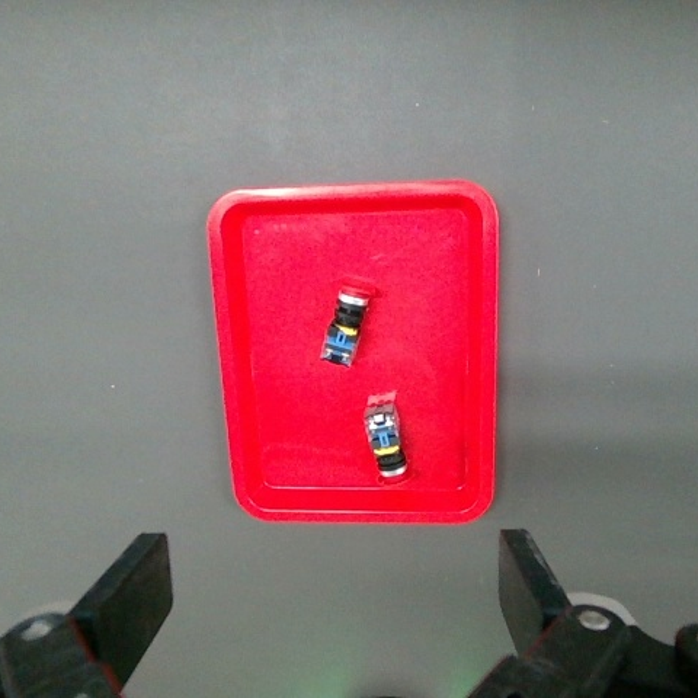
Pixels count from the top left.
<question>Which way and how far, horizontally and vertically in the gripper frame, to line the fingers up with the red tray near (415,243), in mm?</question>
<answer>Shift 50 mm right and 135 mm up.</answer>
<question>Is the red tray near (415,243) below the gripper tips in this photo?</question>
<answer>No.</answer>
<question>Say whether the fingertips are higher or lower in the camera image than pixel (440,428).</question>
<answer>In the camera image, the fingertips appear lower than pixel (440,428).</answer>
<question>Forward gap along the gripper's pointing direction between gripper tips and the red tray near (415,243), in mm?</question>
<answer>383 mm ahead.</answer>
